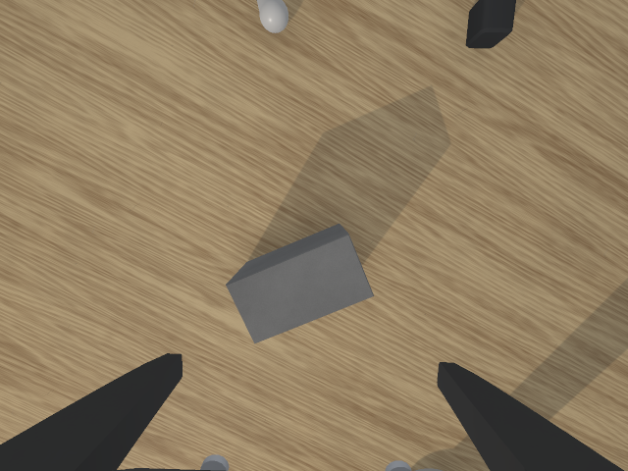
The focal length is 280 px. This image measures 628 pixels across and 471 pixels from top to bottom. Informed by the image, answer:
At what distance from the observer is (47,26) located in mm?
239

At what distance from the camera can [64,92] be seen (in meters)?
0.247

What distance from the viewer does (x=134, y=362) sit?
0.288 metres

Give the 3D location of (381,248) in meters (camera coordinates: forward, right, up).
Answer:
(0.271, 0.066, -0.013)

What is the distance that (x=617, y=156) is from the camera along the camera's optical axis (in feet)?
0.852

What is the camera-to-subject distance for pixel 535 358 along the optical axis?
0.291m

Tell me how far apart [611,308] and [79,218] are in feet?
1.757

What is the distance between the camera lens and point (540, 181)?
26.2cm

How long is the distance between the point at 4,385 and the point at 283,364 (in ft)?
0.961

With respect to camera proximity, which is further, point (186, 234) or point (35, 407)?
point (35, 407)

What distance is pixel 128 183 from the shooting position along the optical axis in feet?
0.852

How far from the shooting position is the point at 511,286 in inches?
10.96

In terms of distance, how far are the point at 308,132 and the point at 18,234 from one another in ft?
0.965

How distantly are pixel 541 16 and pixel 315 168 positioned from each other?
235 mm

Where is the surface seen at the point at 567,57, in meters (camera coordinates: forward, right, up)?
(0.246, 0.225, 0.158)
